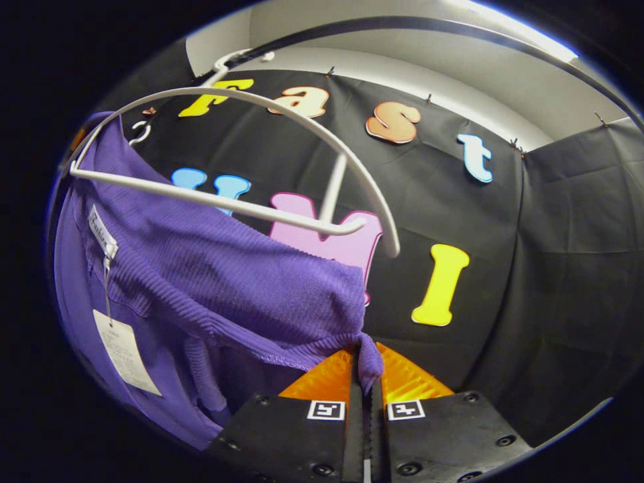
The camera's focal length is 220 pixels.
> Estimate depth: pixel (465,302).
(A) 324mm (B) 182mm (C) 575mm (D) 1021mm
C
> Estimate depth: pixel (249,182).
(A) 326mm (B) 622mm
B
> Estimate depth: pixel (472,304).
(A) 385mm (B) 574mm
B
> Estimate depth: pixel (481,289).
(A) 273mm (B) 584mm (C) 399mm
B
